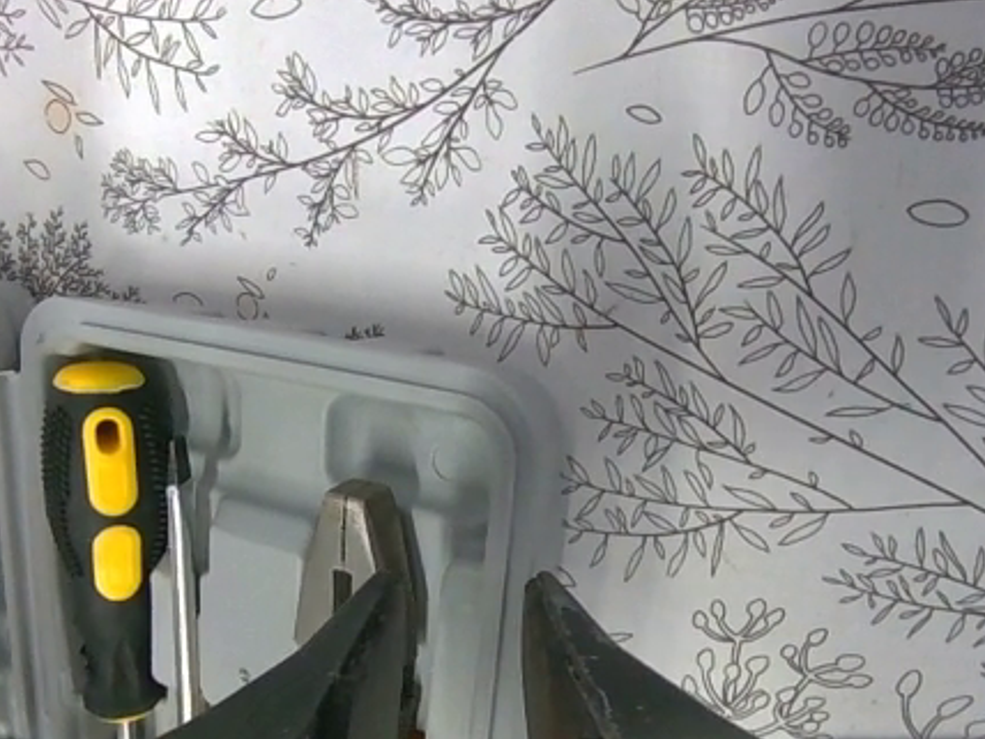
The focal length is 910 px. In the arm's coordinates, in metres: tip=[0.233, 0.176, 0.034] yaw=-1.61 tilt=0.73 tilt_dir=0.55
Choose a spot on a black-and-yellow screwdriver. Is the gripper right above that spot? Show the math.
Black-and-yellow screwdriver: at (107, 413)
Where the gripper would land: (494, 569)
Gap right in the image ≈ -0.082 m
Gap up in the image ≈ 0.023 m
Image right, in the arm's axes = (cos(yaw), sin(yaw)) = (cos(-1.61), sin(-1.61)) = (-0.039, -0.999)
Image up, in the arm's axes = (-sin(yaw), cos(yaw)) = (0.999, -0.039)
Move = gap right × image right + gap up × image up = -0.082 × (-0.039, -0.999) + 0.023 × (0.999, -0.039) = (0.026, 0.081) m
Goal = tip + move = (0.233, 0.176) + (0.026, 0.081) = (0.259, 0.257) m
Length of the move = √(0.026² + 0.081²) = 0.085 m
Lined up (within 0.02 m)? 0.085 ≥ 0.02, so no
